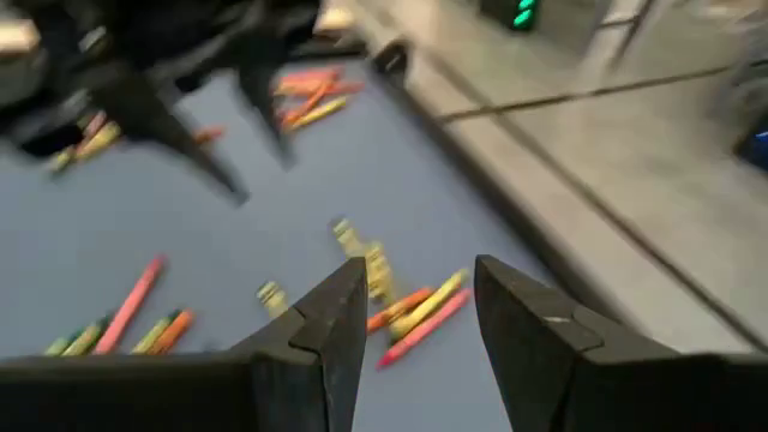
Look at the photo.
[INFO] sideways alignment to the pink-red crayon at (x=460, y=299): right by 4.7 centimetres
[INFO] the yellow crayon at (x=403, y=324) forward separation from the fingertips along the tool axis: 13.5 centimetres
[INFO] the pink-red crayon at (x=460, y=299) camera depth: 29.7 centimetres
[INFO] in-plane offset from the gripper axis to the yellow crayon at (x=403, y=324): right by 0.3 centimetres, then down by 11.3 centimetres
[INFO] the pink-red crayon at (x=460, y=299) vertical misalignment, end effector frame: down by 10.9 centimetres
